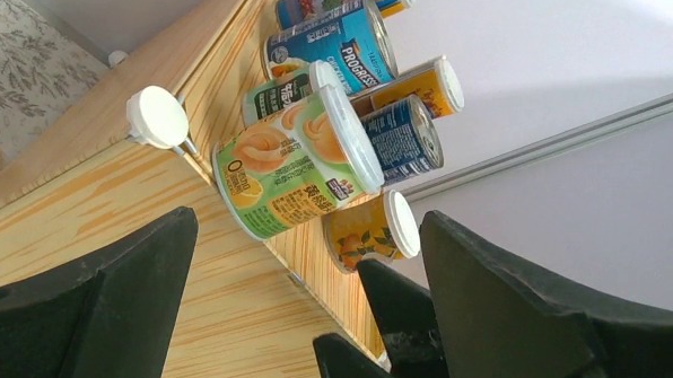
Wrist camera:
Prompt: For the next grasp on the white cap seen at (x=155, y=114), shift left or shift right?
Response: Going by the photo, left.

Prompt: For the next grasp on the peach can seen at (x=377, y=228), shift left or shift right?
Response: Going by the photo, right.

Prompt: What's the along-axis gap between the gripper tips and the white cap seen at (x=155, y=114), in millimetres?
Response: Estimated 91 mm.

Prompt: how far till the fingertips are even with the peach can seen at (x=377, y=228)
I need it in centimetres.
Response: That'd be 13.1 cm.

